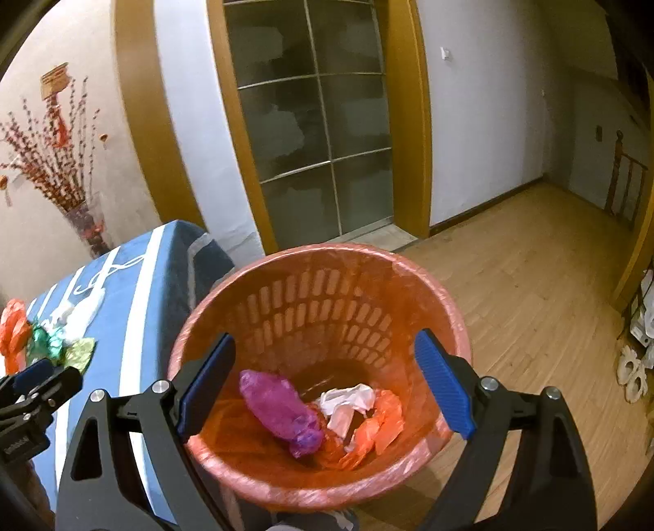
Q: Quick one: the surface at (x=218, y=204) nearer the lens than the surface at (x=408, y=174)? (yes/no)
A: yes
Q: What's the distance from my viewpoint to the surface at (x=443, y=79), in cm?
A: 104.0 cm
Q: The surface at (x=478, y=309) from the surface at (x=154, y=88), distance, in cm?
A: 165.3 cm
